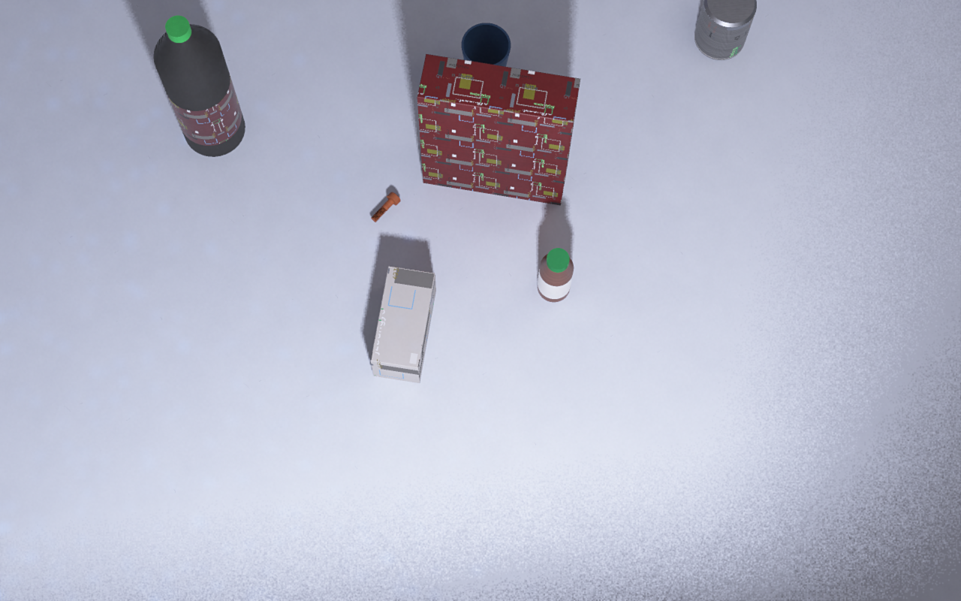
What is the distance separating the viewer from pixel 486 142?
6.929ft

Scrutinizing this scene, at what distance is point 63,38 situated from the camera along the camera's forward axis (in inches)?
92.62

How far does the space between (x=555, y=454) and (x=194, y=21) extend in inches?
32.47

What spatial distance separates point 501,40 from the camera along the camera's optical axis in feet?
7.417

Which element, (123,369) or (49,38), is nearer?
(123,369)

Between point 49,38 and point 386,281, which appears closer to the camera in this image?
point 386,281

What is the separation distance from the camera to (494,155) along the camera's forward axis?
2.150 metres

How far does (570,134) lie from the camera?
2.042 meters

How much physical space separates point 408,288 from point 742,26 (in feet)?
1.959

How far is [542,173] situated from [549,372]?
0.269 m

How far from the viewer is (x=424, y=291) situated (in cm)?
215.6

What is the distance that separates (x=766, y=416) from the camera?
218.7 cm

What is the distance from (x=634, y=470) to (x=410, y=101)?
61.9 cm

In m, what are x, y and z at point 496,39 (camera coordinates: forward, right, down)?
(2.266, 0.023, -0.365)

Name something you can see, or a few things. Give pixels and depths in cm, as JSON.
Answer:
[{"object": "bottle", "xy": [199, 87], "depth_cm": 208.8}]

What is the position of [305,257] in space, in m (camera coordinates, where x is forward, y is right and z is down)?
(2.252, -0.243, -0.060)

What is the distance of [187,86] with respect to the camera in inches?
81.76
